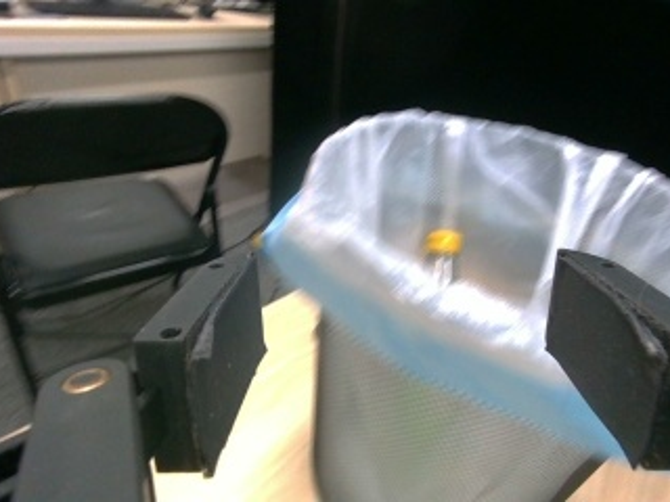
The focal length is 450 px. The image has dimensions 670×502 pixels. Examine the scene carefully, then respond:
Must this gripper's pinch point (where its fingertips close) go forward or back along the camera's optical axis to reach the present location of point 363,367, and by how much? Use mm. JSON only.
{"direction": "forward", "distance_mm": 155}

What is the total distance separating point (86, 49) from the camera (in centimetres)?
127.5

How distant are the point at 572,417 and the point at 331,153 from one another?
0.587 ft

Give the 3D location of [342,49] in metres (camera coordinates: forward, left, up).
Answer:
(1.480, -0.027, 0.662)

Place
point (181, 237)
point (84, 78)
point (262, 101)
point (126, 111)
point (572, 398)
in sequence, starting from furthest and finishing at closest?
point (262, 101), point (84, 78), point (181, 237), point (126, 111), point (572, 398)

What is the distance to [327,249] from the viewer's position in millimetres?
190

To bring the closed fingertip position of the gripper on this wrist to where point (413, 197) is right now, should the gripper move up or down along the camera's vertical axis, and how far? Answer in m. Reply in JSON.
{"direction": "up", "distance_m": 0.049}

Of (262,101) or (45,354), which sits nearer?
(45,354)

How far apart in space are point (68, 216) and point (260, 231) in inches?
33.39

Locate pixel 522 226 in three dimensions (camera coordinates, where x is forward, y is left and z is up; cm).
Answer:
(34.9, -14.8, 1.9)

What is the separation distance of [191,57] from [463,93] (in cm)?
90.4

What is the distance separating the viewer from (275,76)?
4.503 ft

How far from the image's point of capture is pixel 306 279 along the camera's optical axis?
21.0 centimetres

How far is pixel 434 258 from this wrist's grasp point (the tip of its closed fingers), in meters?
0.265

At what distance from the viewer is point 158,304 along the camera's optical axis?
1444mm

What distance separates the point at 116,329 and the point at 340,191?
1268 mm

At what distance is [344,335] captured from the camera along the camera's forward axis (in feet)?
0.886

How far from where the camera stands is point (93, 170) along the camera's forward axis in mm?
831

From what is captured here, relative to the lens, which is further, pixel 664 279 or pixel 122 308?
pixel 122 308

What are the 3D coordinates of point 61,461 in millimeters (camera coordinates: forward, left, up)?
(52, 30, -23)

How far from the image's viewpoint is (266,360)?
1.551ft

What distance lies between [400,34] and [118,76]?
2.845ft

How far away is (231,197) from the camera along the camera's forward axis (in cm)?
203.9

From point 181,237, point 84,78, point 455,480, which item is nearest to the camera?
point 455,480

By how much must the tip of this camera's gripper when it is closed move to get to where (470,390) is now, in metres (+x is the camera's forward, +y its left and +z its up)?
(0.053, -0.033, -0.045)

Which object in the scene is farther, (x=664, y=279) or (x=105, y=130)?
(x=105, y=130)
